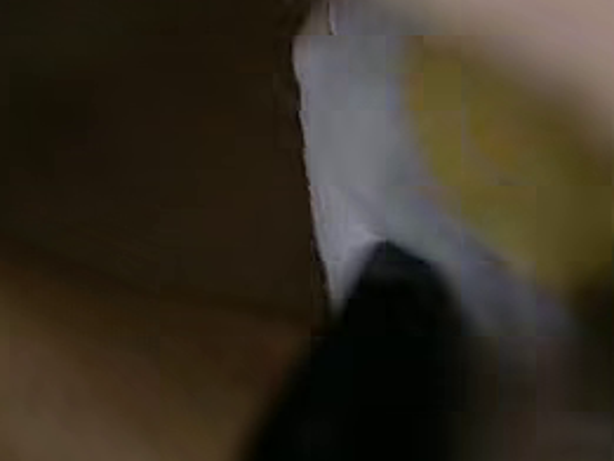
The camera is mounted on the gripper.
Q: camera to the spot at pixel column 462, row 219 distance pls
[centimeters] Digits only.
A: 8.5
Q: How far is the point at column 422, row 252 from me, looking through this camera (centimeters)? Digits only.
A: 8.8
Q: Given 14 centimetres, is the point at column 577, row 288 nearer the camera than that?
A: Yes
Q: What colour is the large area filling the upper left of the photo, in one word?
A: Brown
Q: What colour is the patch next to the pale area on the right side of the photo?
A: Yellow, slightly muted
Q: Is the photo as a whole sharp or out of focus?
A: It is mostly out of focus.
